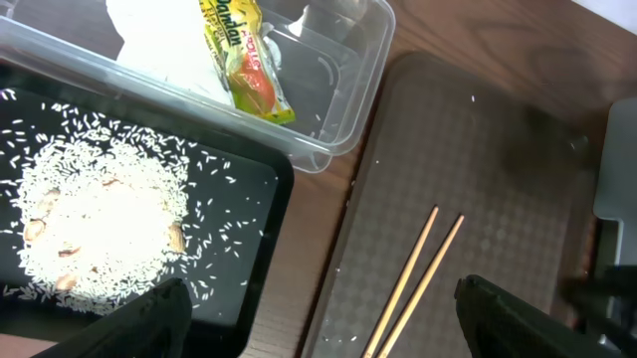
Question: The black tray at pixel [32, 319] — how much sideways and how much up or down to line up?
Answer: Getting the TCP in line with the black tray at pixel [32, 319] takes 23 cm to the left and 14 cm down.

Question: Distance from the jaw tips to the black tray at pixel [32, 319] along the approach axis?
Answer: The forward distance from the fingertips along the tool axis to the black tray at pixel [32, 319] is 11 cm.

